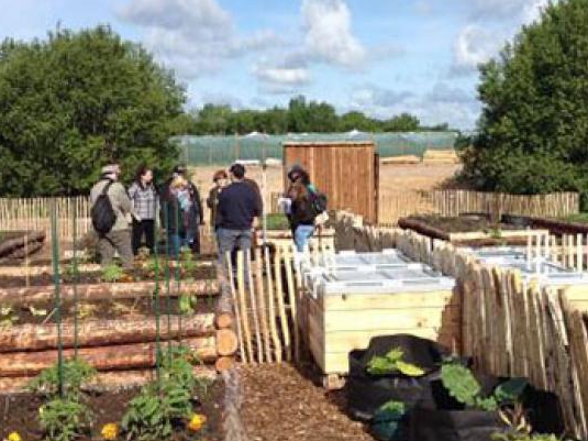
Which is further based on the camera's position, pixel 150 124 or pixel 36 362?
pixel 150 124

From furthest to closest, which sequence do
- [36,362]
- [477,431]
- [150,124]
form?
[150,124] > [36,362] > [477,431]

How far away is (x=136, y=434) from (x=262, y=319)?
4.62 metres

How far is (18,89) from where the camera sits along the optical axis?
88.0ft

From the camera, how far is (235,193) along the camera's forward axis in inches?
443

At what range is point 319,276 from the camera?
8615 millimetres

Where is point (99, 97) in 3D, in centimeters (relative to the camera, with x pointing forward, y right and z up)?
(2698, -601, 384)

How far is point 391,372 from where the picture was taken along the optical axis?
22.1ft

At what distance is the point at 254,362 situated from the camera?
31.2ft

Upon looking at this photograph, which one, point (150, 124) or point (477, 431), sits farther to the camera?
point (150, 124)

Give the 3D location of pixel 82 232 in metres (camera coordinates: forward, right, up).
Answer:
(24.77, -5.93, -0.33)

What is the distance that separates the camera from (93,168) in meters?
27.1

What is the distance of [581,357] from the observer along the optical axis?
516cm

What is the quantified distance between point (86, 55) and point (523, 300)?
23.2 metres

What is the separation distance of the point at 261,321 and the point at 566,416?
450 centimetres

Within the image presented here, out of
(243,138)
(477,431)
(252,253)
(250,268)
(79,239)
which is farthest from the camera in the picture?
(243,138)

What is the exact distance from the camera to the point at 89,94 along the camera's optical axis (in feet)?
88.4

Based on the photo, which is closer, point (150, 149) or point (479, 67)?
point (150, 149)

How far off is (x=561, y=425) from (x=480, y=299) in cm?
189

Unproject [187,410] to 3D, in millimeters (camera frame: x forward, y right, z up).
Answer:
(4973, -600, -1081)

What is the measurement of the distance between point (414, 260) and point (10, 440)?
19.8 ft

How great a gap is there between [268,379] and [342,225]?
731cm

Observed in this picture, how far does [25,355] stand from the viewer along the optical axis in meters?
6.61
